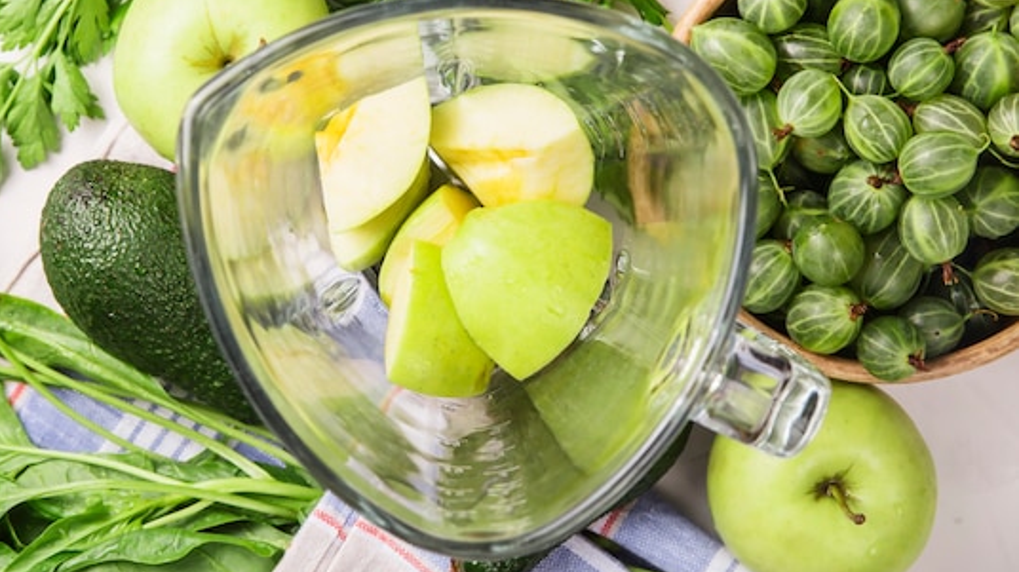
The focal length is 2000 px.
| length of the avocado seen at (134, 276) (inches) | 4.2 |
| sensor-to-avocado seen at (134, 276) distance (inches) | 27.2 |
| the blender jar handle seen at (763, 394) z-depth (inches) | 23.4 |
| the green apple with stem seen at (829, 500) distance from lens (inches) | 27.5 |
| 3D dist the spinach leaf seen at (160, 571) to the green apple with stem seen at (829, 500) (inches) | 9.5 |
